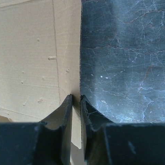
If I'm looking through this camera, how far away is the cardboard near [13, 51] in cm? Reply in plain English. Roughly 19.0 cm.
Camera-to-spot at pixel [54, 61] range in cm? Reply in plain English. Around 16.6 cm.
How far away does the spot at pixel [7, 15] sit from the point where this was shot in cm? Reply in plain English. The spot at pixel [7, 15] sits about 17.3 cm away.
Which one is closer up, the spot at pixel [68, 44] or the spot at pixel [56, 94]? Reply in plain English. the spot at pixel [68, 44]
From this vantage point, how far off is the spot at pixel [66, 15] in cm? Reply in plain English. 14.5 cm or so.
I want to know how far the spot at pixel [104, 103] is from the camera. (in cm) Reply in plain English. The depth is 21.4 cm.
